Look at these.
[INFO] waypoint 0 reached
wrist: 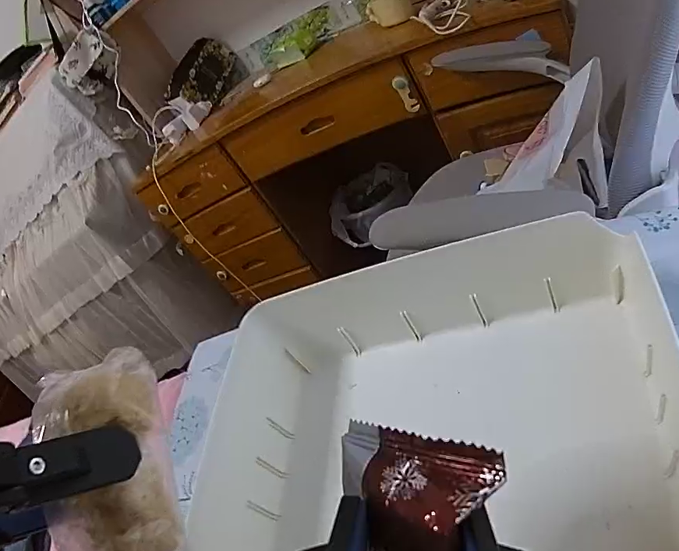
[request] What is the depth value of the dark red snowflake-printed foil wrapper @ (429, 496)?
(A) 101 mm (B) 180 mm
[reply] A
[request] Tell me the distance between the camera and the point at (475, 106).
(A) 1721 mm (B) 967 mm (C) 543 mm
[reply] B
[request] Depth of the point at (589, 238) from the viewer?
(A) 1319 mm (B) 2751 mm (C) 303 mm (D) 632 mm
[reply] C
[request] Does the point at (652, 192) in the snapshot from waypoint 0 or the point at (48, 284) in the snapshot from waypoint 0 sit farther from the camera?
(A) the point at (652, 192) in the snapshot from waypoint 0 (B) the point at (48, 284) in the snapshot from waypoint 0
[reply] B
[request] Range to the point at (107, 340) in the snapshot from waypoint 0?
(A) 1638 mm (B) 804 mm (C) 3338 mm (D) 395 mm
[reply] A
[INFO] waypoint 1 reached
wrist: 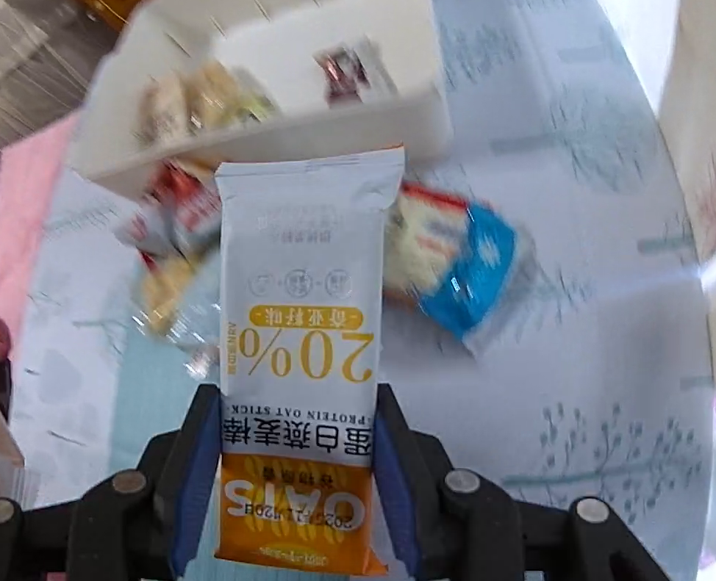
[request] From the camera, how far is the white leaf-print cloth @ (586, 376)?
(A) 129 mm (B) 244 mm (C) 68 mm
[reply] B
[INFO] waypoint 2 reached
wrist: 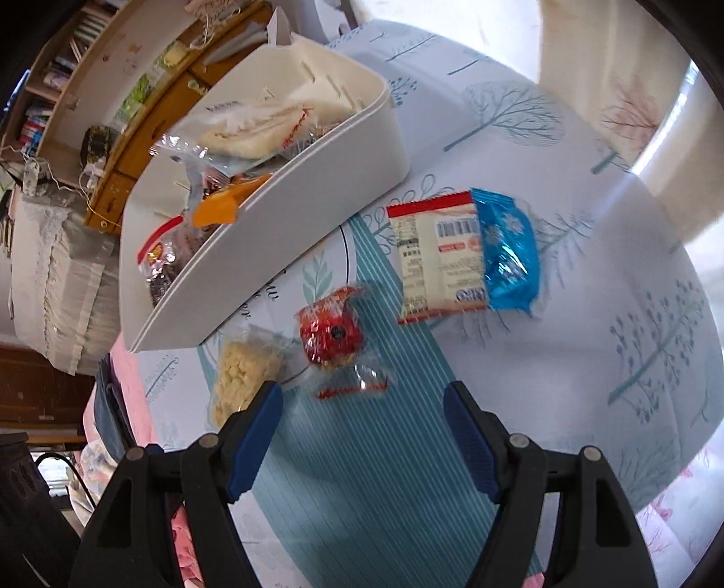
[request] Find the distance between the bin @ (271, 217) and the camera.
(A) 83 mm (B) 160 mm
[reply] B
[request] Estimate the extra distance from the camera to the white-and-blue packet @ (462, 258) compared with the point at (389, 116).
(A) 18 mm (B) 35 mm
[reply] B
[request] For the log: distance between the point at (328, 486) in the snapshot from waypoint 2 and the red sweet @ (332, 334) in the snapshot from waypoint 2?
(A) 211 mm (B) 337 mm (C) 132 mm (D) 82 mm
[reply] C
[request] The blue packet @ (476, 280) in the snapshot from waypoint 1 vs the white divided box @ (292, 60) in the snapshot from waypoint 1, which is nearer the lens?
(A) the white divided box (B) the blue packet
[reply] B
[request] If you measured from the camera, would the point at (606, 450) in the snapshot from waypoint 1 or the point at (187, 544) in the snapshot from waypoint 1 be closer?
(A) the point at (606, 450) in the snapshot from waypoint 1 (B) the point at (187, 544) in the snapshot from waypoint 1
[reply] B
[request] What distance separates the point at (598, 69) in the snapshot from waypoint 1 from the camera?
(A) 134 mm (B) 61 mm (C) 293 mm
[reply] C
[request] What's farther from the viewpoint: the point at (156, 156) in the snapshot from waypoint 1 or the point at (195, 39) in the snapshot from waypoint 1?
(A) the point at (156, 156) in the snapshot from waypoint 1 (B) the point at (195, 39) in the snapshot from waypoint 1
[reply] B
